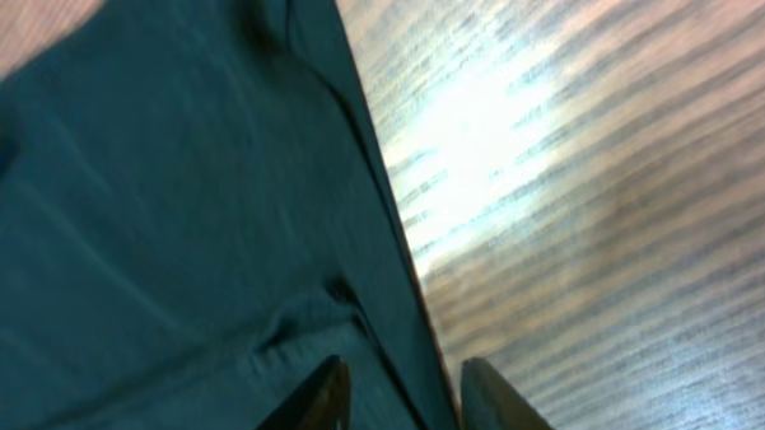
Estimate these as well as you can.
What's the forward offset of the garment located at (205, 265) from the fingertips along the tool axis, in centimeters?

7.6 cm

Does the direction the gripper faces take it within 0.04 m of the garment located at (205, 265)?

no

